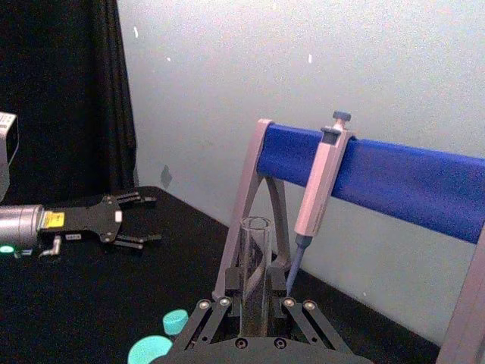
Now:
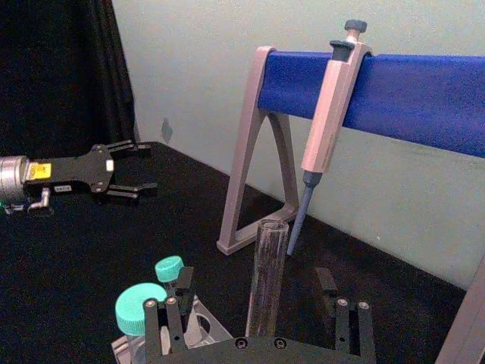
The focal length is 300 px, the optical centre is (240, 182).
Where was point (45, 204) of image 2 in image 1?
[57, 251]
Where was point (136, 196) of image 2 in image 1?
[141, 246]
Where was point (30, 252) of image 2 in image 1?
[29, 297]
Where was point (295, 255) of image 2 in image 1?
hidden
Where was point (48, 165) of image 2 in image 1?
[62, 214]
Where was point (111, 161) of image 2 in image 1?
[119, 213]
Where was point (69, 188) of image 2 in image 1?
[79, 237]
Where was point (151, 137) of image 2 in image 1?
[151, 181]
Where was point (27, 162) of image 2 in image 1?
[42, 211]
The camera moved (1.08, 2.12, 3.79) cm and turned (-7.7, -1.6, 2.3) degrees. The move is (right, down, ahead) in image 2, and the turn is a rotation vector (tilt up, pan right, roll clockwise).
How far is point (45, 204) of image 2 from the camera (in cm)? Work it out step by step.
Match in image 1: (57, 251)
Lens distortion: small
Corrected for the turn = (57, 251) rotated by (7.7, 1.6, -2.3) degrees = (74, 216)
Parallax in x = 74 − 45 = 29 px
Pixels from centre = 74 − 240 = -166 px
Depth = (focal length × move right − pixels from centre × move ahead) ÷ parallax = (300 × 1.08 − (-166) × 3.79) ÷ 29 = (324 − (-629.14)) ÷ 29 = 953.14 ÷ 29 = 32.9 cm
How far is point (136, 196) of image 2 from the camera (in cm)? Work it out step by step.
Match in image 1: (141, 246)
Lens distortion: small
Corrected for the turn = (141, 246) rotated by (7.7, 1.6, -2.3) degrees = (154, 208)
Parallax in x = 154 − 136 = 18 px
Pixels from centre = 154 − 240 = -86 px
Depth = (focal length × move right − pixels from centre × move ahead) ÷ parallax = (300 × 1.08 − (-86) × 3.79) ÷ 18 = (324 − (-325.94)) ÷ 18 = 649.94 ÷ 18 = 36.1 cm
